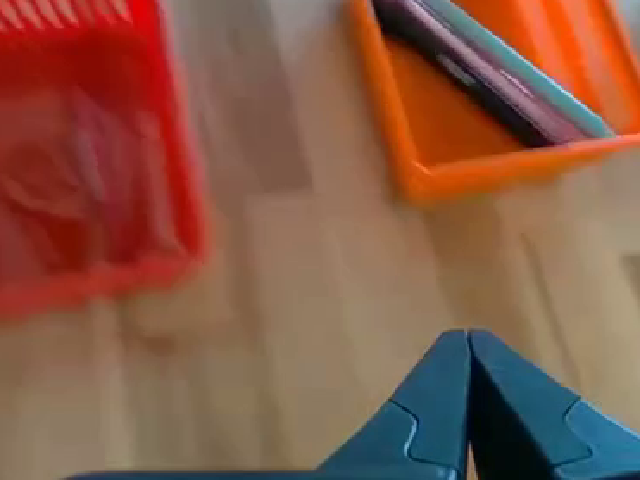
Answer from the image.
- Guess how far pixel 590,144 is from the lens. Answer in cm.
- 21.7 cm or so.
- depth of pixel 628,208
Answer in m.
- 0.258 m, roughly.
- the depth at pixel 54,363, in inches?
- 8.9 in from the camera.
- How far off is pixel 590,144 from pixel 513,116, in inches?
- Close to 1.9 in.
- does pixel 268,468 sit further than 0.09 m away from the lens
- yes
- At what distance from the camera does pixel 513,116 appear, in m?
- That's 0.258 m.
